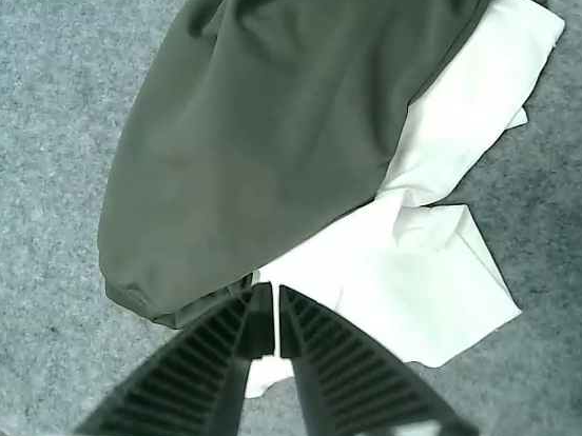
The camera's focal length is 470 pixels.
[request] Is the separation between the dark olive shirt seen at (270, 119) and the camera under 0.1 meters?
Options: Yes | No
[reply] No
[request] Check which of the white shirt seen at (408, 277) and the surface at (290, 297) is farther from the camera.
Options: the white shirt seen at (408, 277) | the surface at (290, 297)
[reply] the white shirt seen at (408, 277)
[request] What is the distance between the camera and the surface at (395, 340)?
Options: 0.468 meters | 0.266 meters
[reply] 0.266 meters
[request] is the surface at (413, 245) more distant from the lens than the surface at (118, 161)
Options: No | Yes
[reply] No
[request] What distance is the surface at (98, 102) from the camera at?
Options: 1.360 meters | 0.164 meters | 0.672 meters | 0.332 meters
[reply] 0.332 meters
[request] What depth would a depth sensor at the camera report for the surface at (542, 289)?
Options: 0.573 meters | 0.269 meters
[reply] 0.269 meters
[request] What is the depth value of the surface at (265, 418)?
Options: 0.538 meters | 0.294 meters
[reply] 0.294 meters
